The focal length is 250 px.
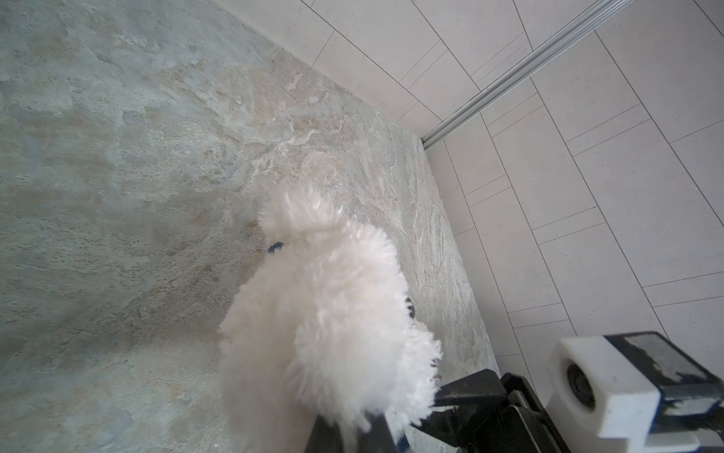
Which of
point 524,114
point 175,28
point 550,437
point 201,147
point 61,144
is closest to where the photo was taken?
point 550,437

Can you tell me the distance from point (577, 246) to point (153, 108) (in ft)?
2.705

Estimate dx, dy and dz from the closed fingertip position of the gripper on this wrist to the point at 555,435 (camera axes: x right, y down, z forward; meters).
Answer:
(0.127, 0.059, 0.059)

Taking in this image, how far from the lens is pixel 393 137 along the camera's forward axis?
0.683 m

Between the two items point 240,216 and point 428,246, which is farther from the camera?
point 428,246

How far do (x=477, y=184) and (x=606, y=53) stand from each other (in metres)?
0.359

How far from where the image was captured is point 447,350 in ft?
1.651

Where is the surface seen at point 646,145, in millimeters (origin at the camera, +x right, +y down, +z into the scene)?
(615, -186, 523)

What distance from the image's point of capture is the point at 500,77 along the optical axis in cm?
70.0

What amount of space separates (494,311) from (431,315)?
1.018 ft

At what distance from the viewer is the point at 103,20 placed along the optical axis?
27.6cm

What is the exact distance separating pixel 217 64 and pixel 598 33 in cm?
82.1

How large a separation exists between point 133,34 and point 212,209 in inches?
8.46

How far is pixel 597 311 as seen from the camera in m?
0.559

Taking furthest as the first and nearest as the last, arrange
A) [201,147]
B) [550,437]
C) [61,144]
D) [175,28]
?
[175,28] → [201,147] → [61,144] → [550,437]

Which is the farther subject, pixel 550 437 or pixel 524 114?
pixel 524 114

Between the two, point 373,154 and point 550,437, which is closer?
point 550,437

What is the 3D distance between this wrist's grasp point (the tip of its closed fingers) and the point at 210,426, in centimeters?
19.7

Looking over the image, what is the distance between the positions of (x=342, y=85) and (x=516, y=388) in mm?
643

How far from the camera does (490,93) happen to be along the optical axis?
72.1 centimetres

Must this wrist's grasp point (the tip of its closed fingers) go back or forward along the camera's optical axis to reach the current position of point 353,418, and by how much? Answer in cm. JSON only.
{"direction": "back", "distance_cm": 2.8}

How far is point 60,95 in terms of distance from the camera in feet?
0.745

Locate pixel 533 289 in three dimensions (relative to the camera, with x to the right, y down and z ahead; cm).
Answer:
(47.0, 11.6, 64.4)

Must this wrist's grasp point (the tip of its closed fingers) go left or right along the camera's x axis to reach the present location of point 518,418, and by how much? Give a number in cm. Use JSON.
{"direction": "right", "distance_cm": 10.9}

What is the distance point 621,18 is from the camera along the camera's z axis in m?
0.558

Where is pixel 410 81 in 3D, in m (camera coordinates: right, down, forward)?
(0.159, -0.385, 0.651)

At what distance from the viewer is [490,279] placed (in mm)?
715
